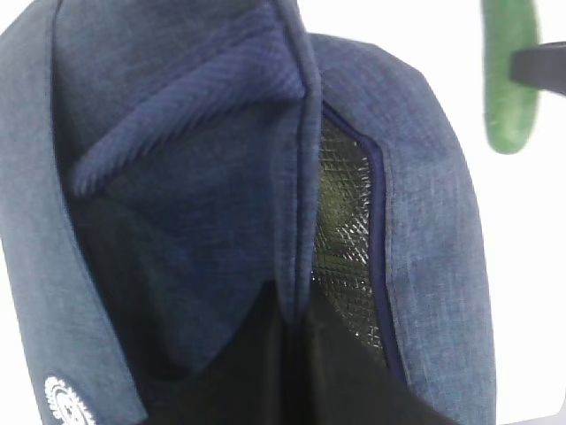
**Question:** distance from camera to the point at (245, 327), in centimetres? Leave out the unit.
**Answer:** 9.1

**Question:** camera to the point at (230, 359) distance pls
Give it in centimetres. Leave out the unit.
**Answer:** 7.9

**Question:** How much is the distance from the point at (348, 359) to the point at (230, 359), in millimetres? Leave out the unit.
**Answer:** 22

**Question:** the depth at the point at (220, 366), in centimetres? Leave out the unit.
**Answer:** 7.7

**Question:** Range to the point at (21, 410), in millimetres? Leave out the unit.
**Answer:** 200

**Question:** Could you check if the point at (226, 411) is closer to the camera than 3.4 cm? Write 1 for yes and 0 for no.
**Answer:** 0

